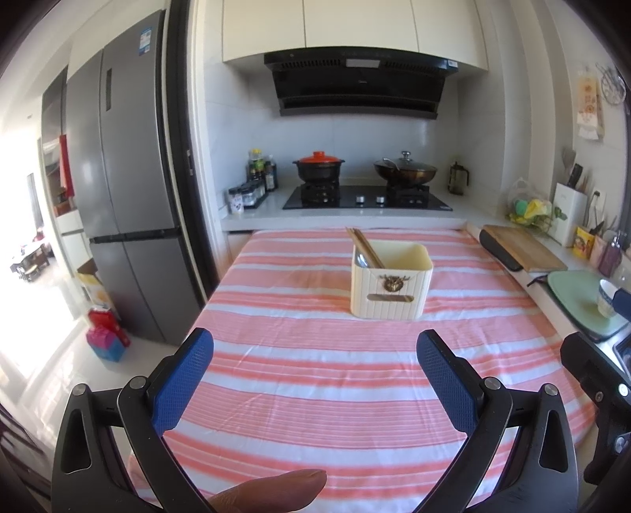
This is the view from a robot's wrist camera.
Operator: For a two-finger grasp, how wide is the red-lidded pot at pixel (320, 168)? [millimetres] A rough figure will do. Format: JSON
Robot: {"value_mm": 199}
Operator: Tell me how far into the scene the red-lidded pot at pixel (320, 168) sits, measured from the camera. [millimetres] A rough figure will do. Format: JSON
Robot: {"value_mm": 1050}
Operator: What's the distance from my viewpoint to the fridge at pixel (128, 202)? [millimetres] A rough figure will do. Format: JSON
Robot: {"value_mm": 872}
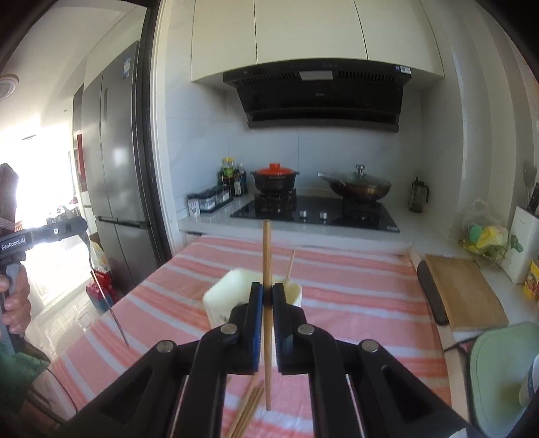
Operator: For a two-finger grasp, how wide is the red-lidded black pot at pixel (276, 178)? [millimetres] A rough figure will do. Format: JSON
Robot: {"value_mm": 203}
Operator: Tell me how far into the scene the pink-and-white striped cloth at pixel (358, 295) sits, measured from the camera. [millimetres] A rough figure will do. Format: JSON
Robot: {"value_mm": 501}
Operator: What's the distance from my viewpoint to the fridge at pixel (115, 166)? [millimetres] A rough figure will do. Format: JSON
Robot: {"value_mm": 916}
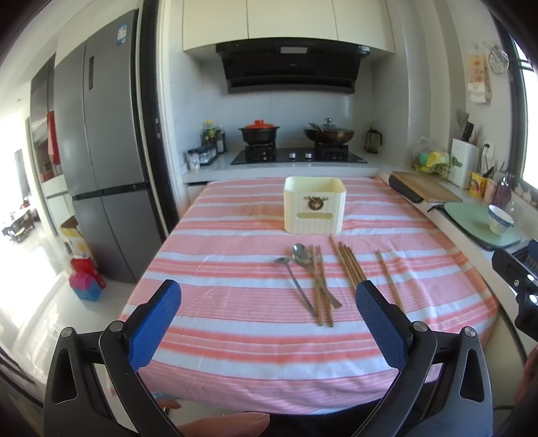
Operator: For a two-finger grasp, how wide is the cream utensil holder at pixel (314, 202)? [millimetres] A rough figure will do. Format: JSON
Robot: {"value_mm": 156}
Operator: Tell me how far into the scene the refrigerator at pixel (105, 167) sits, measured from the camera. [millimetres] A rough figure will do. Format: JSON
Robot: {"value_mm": 902}
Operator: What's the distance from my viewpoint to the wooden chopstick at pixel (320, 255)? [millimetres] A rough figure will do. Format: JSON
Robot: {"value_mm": 478}
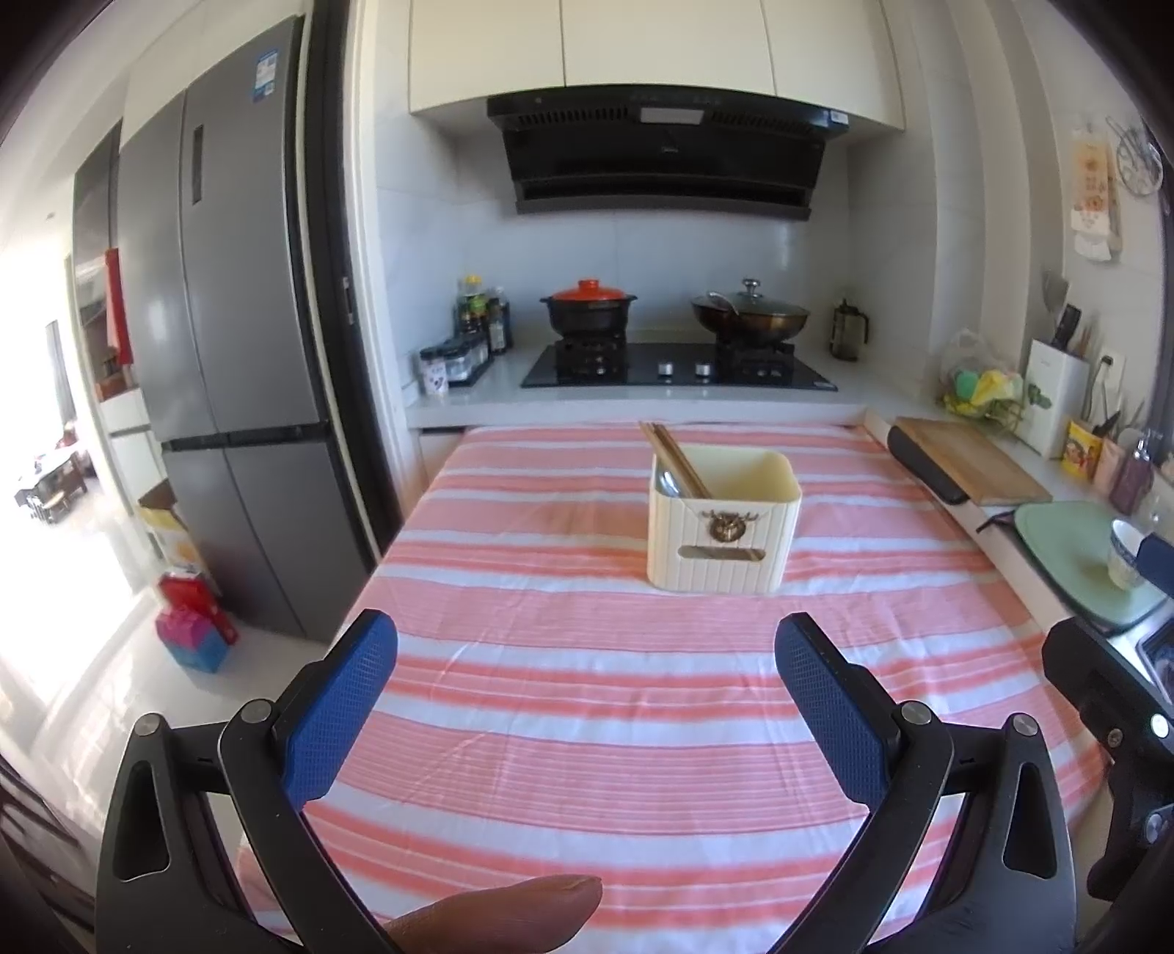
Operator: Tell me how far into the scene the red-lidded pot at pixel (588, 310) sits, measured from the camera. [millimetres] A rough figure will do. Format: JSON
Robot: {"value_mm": 1043}
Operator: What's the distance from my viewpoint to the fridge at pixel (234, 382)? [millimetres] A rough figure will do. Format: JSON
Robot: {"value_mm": 869}
